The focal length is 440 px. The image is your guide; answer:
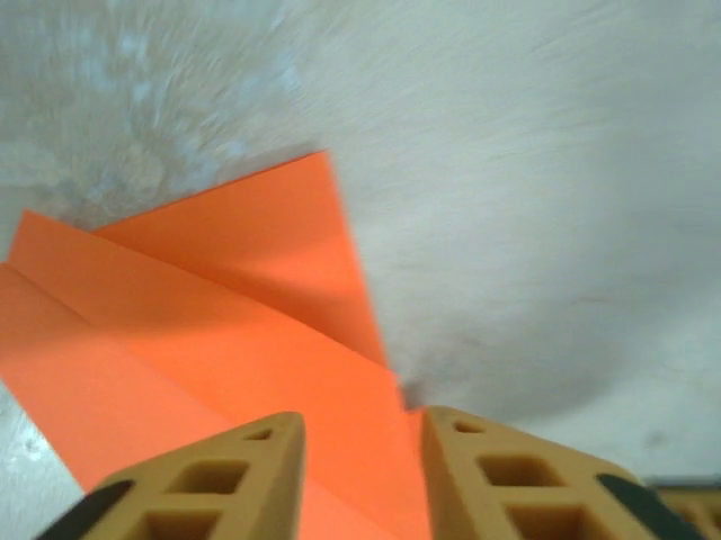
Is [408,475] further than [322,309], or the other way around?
[408,475]

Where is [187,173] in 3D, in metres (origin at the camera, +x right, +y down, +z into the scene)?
(-0.044, -0.024, 0.114)

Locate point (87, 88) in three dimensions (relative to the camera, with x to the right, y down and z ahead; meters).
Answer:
(-0.061, -0.041, 0.099)

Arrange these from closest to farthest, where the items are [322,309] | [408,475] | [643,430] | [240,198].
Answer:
[240,198] → [322,309] → [408,475] → [643,430]

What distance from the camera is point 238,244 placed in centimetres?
12.4

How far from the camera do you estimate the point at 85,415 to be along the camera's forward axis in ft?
0.381

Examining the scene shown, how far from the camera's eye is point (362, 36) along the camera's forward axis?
0.127m

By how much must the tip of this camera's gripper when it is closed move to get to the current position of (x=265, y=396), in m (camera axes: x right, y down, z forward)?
(-0.029, 0.006, 0.044)

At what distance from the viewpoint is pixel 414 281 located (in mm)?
157

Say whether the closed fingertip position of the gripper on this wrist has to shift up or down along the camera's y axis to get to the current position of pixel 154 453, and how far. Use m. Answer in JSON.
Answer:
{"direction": "down", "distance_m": 0.020}

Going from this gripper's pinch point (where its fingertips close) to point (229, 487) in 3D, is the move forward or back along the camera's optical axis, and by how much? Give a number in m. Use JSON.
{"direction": "back", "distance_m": 0.020}

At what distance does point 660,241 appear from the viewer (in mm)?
227

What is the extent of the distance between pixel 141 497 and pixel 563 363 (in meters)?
0.201

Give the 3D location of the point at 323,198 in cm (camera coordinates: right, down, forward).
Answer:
(-1.0, -2.1, 13.3)

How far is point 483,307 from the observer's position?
0.580 feet

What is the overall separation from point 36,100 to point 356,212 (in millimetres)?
85

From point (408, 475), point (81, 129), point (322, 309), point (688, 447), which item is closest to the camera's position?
point (81, 129)

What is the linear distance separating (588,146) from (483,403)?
11.8 centimetres

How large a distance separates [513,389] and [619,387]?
0.088 meters

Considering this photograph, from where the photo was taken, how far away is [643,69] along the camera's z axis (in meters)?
0.188

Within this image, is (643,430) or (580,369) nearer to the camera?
(580,369)

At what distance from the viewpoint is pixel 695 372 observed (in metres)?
0.284

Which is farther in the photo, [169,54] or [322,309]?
[322,309]

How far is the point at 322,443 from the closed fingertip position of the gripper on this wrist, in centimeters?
6.2

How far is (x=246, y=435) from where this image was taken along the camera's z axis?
0.079 m

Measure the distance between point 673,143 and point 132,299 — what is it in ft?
0.800

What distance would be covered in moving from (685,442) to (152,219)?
0.365 meters
